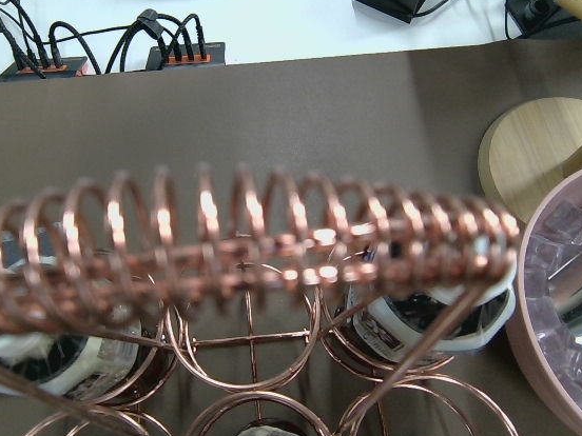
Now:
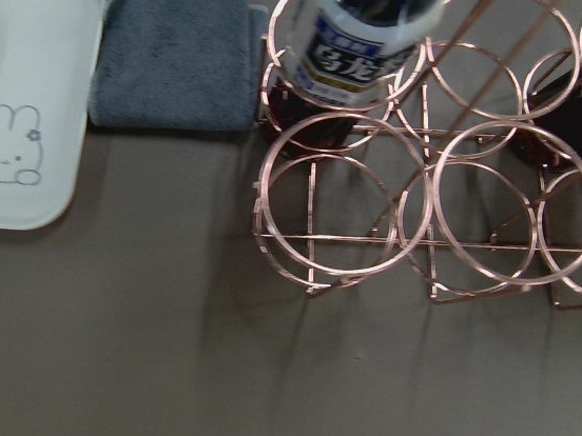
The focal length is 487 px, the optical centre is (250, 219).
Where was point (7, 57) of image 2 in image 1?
out of view
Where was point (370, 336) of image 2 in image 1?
out of view
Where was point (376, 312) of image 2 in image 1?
out of view
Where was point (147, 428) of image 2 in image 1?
out of view
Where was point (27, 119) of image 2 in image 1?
out of view
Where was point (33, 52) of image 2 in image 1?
out of view
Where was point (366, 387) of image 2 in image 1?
out of view
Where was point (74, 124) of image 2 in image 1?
out of view
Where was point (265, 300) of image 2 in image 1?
out of view
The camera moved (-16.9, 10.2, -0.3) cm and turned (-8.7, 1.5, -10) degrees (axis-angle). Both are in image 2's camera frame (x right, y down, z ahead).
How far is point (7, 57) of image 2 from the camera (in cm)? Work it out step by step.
In image 1: out of view, so can't triangulate
Depth: about 38.4 cm
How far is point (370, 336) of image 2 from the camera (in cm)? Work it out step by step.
In image 1: out of view, so can't triangulate
Depth: about 34.8 cm
